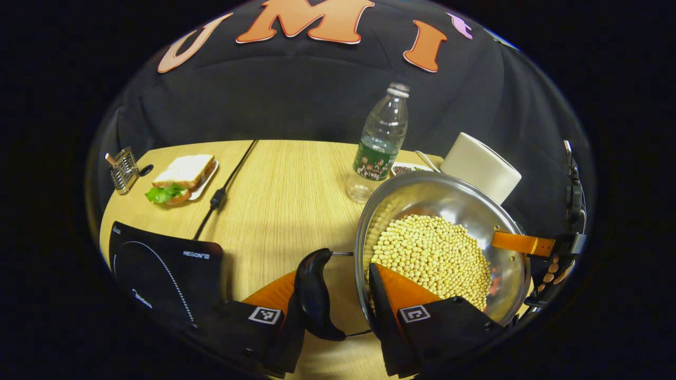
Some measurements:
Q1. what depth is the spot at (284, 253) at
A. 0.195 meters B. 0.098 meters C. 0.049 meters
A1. A.

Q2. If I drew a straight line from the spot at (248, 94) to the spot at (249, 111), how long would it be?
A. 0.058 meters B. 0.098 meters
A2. A.

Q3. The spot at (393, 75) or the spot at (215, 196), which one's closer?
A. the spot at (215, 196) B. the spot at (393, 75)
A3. A.

